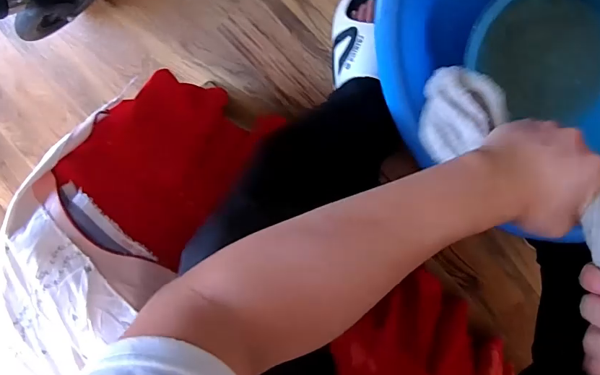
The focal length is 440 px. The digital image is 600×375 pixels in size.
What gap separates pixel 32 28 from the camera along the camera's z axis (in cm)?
61.5

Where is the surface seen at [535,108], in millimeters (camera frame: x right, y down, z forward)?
(353, -121, 595)

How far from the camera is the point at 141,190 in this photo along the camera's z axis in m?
0.471

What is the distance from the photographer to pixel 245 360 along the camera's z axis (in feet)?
0.737

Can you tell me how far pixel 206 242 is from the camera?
12.66 inches

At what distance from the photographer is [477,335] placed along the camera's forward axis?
0.808m

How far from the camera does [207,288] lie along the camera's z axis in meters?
0.238

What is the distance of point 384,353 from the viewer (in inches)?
25.19

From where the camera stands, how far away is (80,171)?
1.365 ft

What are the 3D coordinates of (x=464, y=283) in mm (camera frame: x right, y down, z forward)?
(338, 200, 859)

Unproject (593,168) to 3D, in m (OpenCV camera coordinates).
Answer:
(0.213, -0.015, 0.270)

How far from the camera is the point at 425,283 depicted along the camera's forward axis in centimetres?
80.8
